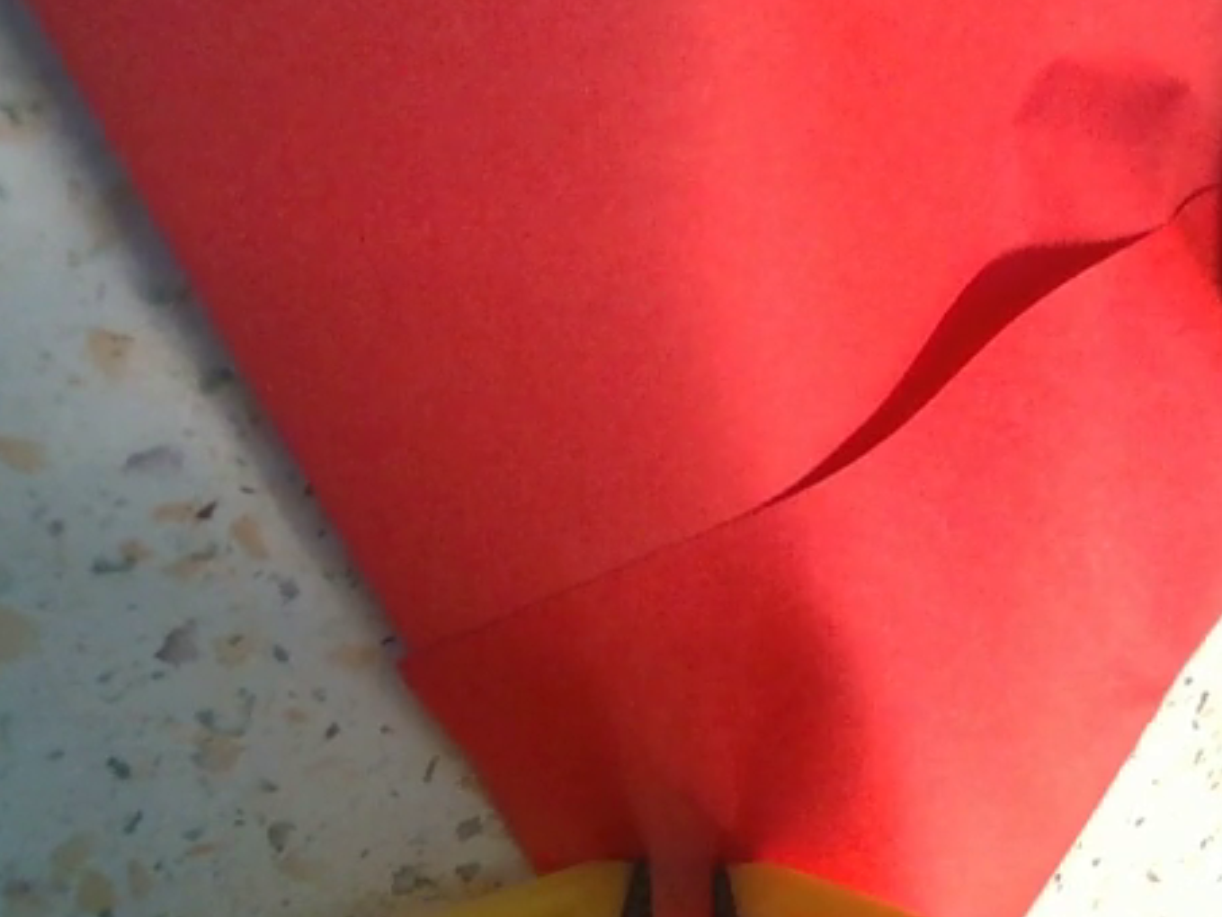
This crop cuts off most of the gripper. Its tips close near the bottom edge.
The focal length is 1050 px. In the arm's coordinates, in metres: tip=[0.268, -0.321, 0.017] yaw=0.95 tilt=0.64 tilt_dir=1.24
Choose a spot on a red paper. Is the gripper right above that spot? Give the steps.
Red paper: pixel (705, 271)
Going straight down, the gripper lands at: (673, 906)
Gap right in the picture ≈ 0.003 m
Gap up in the picture ≈ 0.055 m
Picture right, in the arm's axes = (cos(yaw), sin(yaw)) = (cos(0.95), sin(0.95)) = (0.582, 0.813)
Picture up, in the arm's axes = (-sin(yaw), cos(yaw)) = (-0.813, 0.582)
Move = gap right × picture right + gap up × picture up = 0.003 × (0.582, 0.813) + 0.055 × (-0.813, 0.582) = (-0.043, 0.034) m
Target = tip + move = (0.268, -0.321) + (-0.043, 0.034) = (0.225, -0.287) m
Distance to move = √((-0.043)² + 0.034²) = 0.055 m
Lined up (within 0.02 m)? 0.055 ≥ 0.02, so no
